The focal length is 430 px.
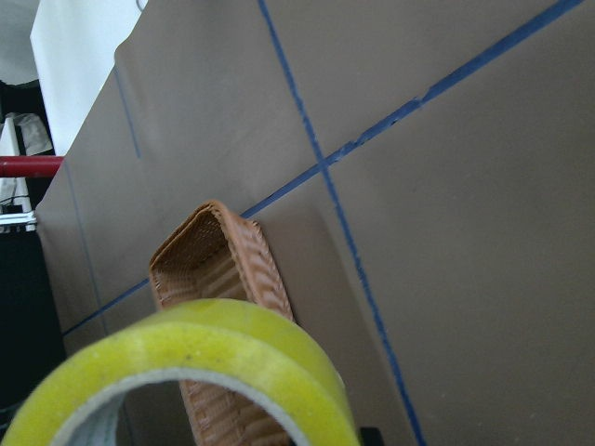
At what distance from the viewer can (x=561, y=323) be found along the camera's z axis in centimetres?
30.7

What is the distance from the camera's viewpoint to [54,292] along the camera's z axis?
1.313 m

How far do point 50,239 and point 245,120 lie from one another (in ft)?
3.322

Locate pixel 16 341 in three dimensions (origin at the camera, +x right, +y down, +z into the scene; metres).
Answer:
(-0.823, 0.350, 1.248)

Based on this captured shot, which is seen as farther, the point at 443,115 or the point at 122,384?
the point at 443,115

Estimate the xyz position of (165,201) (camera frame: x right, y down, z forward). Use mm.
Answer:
(-224, -35, 726)

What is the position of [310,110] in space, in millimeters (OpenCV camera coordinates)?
(12, -120, 463)

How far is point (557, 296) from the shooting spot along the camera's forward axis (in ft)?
1.009

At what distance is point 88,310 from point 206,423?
0.638m

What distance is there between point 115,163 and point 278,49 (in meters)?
0.518

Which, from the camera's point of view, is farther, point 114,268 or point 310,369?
point 114,268

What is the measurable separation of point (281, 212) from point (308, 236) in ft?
0.168

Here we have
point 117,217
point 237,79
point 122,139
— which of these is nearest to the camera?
point 237,79

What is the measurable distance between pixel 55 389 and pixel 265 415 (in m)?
0.510

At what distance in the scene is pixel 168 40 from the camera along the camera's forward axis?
66.1cm

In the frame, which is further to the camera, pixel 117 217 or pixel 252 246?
pixel 117 217

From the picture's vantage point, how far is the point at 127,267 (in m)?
0.875

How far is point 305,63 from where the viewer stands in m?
0.461

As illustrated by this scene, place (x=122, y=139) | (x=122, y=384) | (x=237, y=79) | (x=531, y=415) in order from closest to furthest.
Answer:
(x=122, y=384) → (x=531, y=415) → (x=237, y=79) → (x=122, y=139)

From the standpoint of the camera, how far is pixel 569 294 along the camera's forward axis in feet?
0.991

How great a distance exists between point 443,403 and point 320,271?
0.581 feet

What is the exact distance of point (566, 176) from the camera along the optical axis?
295 mm

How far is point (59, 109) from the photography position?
4.530 feet
